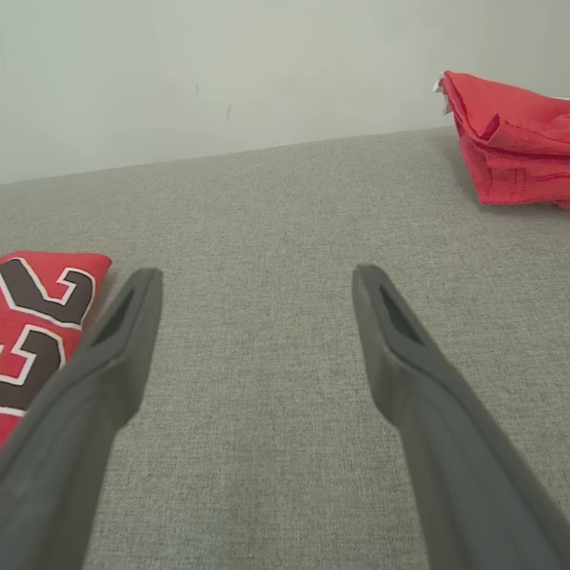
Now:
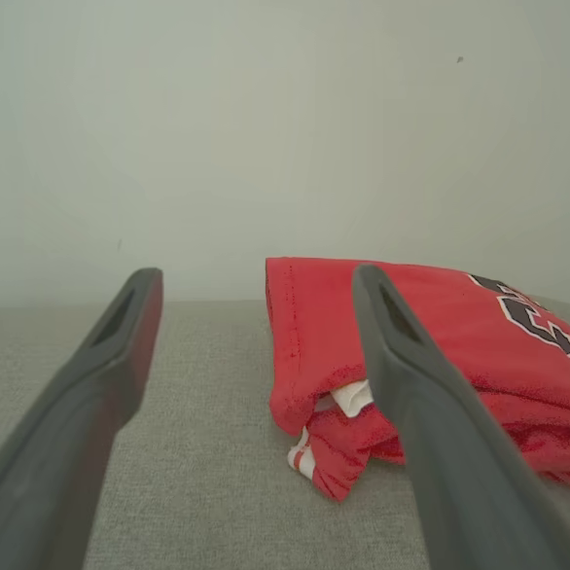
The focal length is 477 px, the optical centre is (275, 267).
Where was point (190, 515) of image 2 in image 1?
[352, 245]
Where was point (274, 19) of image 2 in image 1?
out of view
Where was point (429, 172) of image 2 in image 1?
out of view
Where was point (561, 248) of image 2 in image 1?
out of view
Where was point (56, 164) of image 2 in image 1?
[167, 33]
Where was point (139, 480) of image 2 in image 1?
[304, 231]
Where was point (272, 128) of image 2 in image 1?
out of view
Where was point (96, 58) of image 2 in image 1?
out of view
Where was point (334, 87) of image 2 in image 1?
out of view
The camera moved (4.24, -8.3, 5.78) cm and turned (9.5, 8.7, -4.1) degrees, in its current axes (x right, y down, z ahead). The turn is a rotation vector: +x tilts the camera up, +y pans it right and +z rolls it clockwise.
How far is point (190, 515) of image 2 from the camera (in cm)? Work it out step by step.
Match in image 1: (352, 245)
Lens distortion: small
Without the rotation = (352, 245) rotated by (-9.5, -8.7, 4.1) degrees = (278, 327)
Shift in y = 327 - 515 = -188 px
Pixels from centre = 327 - 267 = 60 px
Depth = (focal length × move down - pixels from centre × move ahead) / shift = (477 × (-8.3) - 60 × 5.78) / (-188) = (-3959.1 - 346.8) / (-188) = -4305.9 / (-188) = 22.9 cm
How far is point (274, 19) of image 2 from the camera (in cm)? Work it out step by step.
Match in image 1: out of view, so can't triangulate
Estimated depth ≈ 48.6 cm
